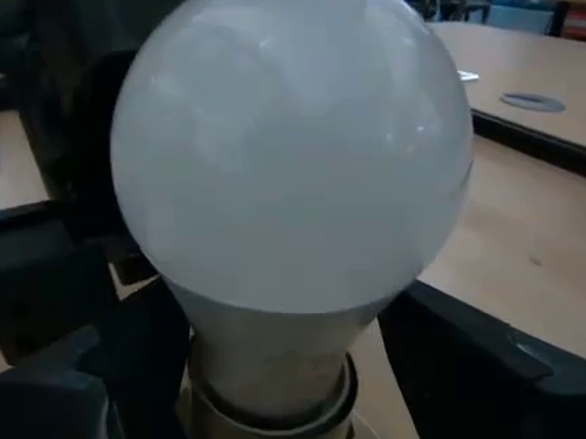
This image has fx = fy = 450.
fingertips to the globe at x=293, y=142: 2 in.
